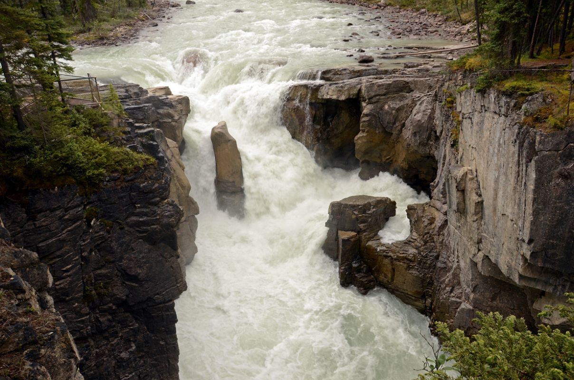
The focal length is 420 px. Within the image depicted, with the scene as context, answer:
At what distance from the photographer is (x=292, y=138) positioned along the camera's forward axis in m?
26.4

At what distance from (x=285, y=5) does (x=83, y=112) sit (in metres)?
41.7

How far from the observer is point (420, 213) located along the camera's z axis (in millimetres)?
18609

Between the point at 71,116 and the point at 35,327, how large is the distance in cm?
847

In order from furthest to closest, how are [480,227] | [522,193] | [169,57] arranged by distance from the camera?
[169,57], [480,227], [522,193]

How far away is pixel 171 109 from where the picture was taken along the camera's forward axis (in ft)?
74.6

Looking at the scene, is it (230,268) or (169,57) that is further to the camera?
(169,57)

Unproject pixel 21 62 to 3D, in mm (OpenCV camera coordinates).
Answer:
(-7947, -3821, 12461)

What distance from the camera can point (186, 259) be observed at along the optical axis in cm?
1973

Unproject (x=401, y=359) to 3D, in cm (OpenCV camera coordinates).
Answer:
(436, 646, 1587)

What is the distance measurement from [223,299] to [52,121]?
10069mm

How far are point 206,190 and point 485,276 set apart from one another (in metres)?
14.9

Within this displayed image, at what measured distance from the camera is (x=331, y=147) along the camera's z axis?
26297 mm

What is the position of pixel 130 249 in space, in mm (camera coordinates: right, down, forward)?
(-5187, 1966, 13828)

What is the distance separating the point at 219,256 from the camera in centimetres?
2092

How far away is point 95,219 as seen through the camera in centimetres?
1309

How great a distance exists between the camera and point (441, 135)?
19.1 meters

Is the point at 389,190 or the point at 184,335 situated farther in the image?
the point at 389,190

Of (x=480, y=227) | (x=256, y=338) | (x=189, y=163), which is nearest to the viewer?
(x=480, y=227)

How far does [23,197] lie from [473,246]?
47.3 ft

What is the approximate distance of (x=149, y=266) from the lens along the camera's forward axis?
14203mm

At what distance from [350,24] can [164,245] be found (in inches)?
1377

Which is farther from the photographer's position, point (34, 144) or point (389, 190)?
point (389, 190)
